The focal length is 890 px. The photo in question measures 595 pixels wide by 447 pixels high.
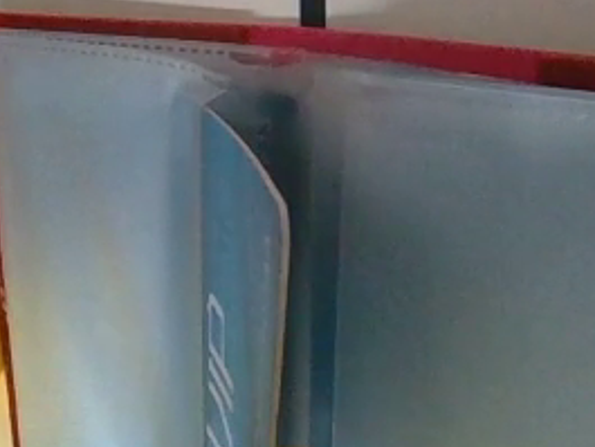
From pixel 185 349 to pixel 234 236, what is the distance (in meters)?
0.023

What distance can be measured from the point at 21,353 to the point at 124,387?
0.029m

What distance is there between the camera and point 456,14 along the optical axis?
9.8 centimetres

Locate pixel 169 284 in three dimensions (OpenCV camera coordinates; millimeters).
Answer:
(-18, 8, 124)

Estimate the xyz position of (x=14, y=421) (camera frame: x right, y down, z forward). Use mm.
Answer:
(-55, 38, 170)

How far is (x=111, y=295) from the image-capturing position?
135mm

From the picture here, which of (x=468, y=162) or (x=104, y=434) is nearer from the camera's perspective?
(x=468, y=162)

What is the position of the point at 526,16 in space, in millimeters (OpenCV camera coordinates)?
(24, -22, 93)

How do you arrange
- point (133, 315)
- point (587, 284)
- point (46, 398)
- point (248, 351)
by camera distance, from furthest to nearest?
point (46, 398) > point (133, 315) > point (248, 351) > point (587, 284)

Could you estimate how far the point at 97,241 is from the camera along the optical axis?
5.26 inches

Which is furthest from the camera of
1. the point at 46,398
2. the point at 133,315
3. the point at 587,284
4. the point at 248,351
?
the point at 46,398

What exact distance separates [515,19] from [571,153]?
0.65 inches

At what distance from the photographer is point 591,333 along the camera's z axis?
0.089 m

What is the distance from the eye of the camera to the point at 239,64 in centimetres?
11.1

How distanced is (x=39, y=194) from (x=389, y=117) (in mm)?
66

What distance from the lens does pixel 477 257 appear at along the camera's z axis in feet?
0.315

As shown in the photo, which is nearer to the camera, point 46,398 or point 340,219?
point 340,219

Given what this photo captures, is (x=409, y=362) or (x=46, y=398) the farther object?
(x=46, y=398)

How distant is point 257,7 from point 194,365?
50mm

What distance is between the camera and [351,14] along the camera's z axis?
0.347ft

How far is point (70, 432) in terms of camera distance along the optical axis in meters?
0.152

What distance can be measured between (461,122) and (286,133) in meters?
0.024

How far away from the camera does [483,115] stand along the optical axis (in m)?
0.093
